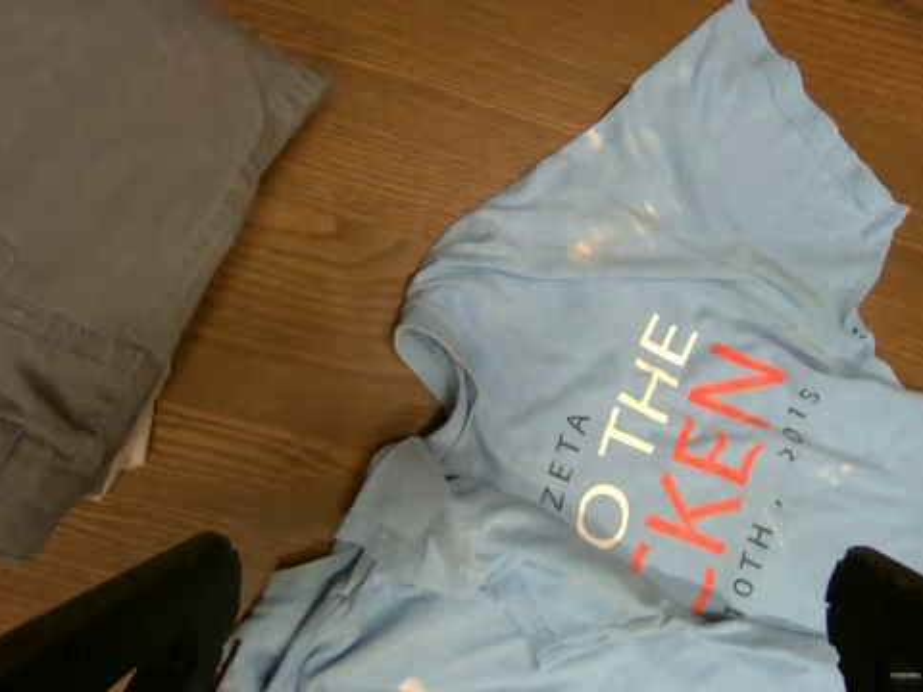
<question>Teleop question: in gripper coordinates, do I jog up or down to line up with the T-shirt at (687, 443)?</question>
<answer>down</answer>
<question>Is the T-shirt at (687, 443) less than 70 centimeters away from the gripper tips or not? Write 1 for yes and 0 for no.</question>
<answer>1</answer>
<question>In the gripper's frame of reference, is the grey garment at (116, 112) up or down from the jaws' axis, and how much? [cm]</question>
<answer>up 4.6 centimeters</answer>
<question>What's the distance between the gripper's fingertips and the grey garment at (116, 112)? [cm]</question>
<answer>28.1 centimeters</answer>
